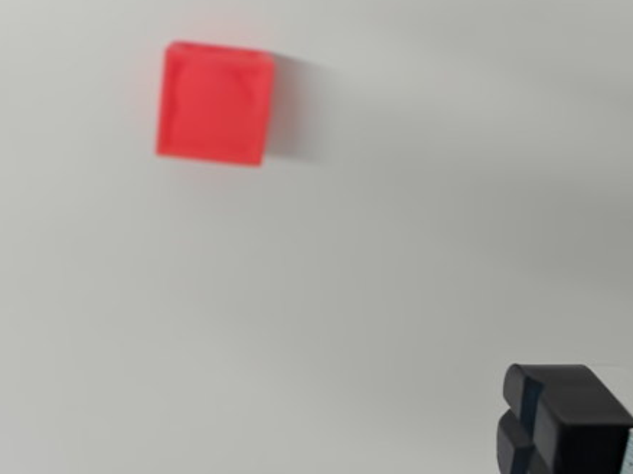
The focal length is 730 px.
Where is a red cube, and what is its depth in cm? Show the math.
Location: (214, 114)
Endpoints: (162, 97), (268, 109)
Size in the image = sqrt((268 - 162)^2 + (109 - 97)^2) = 107 px
True size: about 5.3 cm
Depth = focal length * true size / size in the image = 730 * 5.3 / 107 = 36.2 cm
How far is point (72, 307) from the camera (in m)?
0.441
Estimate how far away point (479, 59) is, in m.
0.402
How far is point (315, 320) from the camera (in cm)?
44.4
